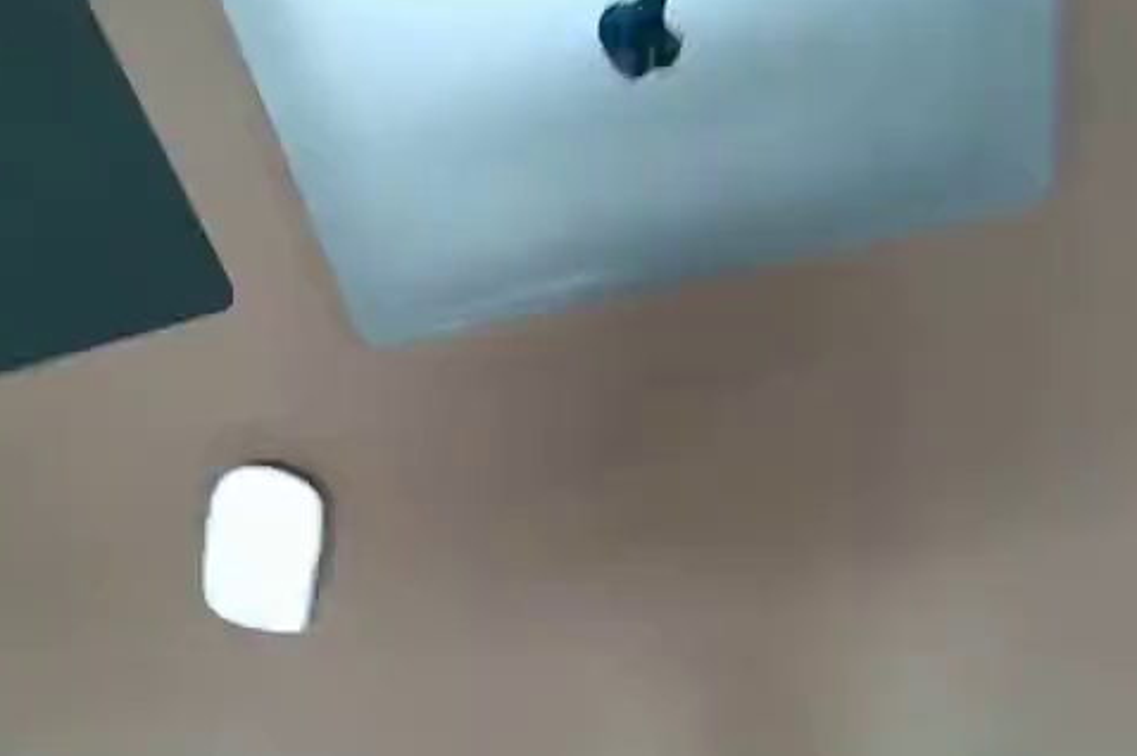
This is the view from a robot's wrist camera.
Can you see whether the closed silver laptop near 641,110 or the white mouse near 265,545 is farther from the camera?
The white mouse
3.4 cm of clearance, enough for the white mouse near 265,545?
Nope
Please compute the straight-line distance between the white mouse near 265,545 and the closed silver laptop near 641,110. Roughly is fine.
29 cm
